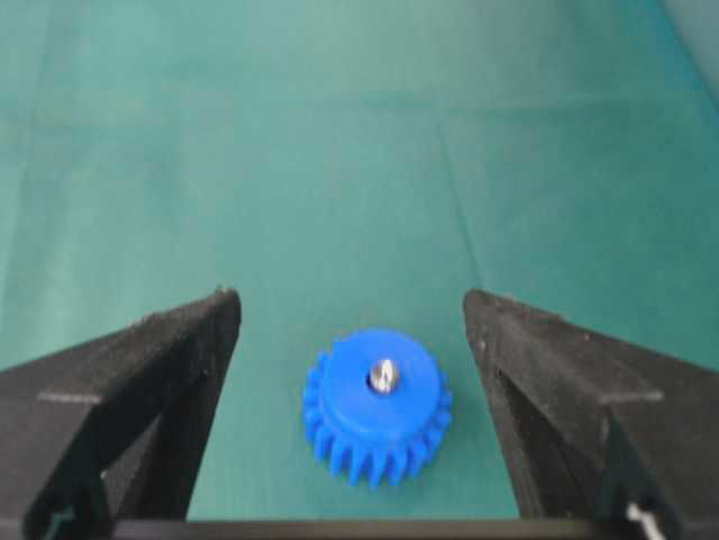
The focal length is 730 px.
Query: width of the pin?
Result: 1.2 cm.
